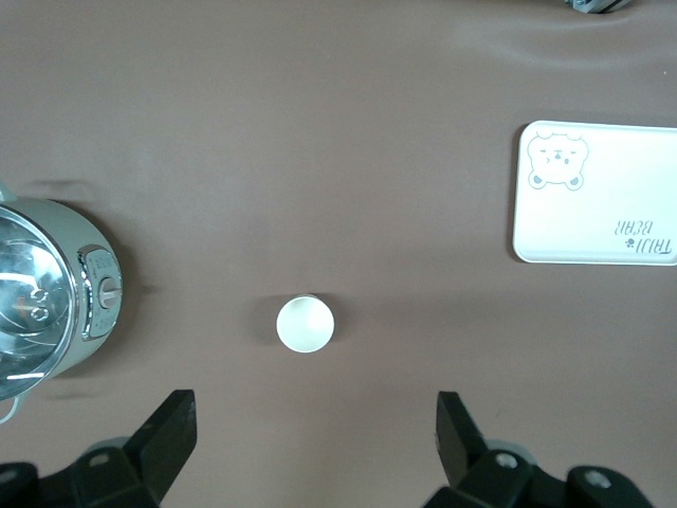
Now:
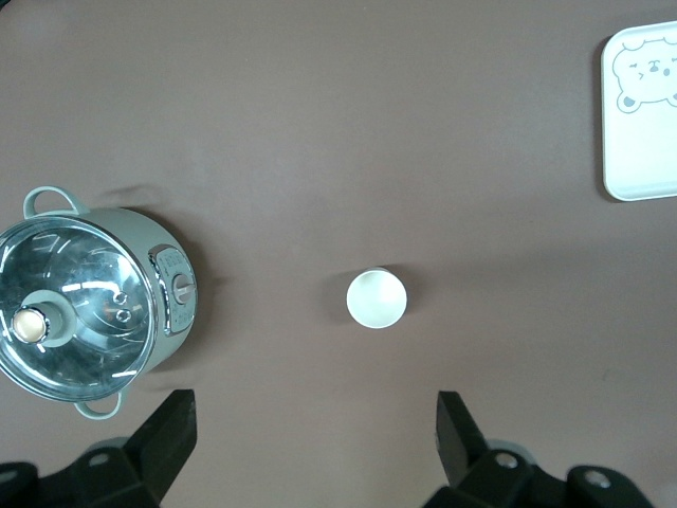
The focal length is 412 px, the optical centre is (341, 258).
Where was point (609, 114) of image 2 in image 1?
[522, 187]
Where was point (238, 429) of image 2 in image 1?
hidden
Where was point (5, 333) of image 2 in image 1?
out of view
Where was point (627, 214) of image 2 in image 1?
[528, 273]
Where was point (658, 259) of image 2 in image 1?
[549, 315]
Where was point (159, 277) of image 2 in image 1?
[85, 278]
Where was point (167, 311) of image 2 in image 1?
[89, 314]
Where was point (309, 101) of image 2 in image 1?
[265, 128]
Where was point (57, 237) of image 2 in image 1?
out of view
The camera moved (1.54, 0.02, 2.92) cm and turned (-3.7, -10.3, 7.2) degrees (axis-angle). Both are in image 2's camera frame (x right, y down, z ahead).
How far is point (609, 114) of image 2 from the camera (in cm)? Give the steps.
Match in image 1: (522, 187)
Lens distortion: small
Corrected for the turn = (522, 187) rotated by (3.7, 10.3, -7.2) degrees = (609, 120)
Shift in y = 120 - 114 = 6 px, too small to triangulate
Depth by eye ~ 54.6 cm
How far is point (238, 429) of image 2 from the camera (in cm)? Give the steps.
Match in image 1: hidden, so can't triangulate
Depth by eye ~ 66.3 cm
